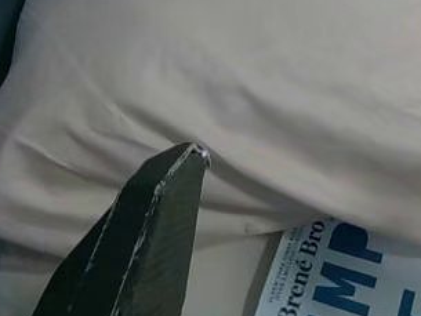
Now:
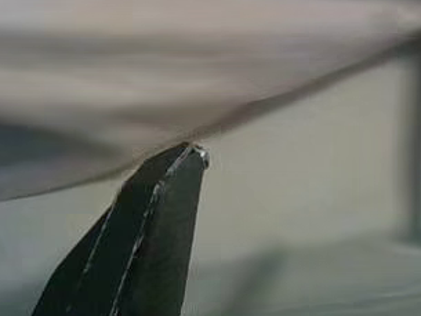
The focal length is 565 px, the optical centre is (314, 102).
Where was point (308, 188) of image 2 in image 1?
[188, 303]
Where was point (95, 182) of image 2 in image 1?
hidden
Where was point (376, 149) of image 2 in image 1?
[230, 291]
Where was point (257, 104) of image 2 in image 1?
hidden
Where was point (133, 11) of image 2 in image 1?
hidden
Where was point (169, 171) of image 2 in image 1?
on the gripper
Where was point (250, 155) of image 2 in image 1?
hidden
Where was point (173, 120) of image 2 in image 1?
hidden
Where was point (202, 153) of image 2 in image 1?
on the gripper
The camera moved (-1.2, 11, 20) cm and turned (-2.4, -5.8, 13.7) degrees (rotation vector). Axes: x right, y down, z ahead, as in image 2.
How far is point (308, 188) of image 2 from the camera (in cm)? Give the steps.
In image 1: (188, 303)
Lens distortion: small
Without the rotation = (188, 303) rotated by (2.4, 5.8, -13.7) degrees = (294, 291)
Shift in y = 291 - 188 = 103 px
Pixels from centre = 291 - 102 = 189 px
Depth = (focal length × move down - pixels from centre × move ahead) / shift = (565 × 11 - 189 × 20) / 103 = (6215 - 3780) / 103 = 2435 / 103 = 23.6 cm
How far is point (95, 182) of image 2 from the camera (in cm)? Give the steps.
In image 1: hidden, so can't triangulate
Estimated depth ≈ 23.6 cm
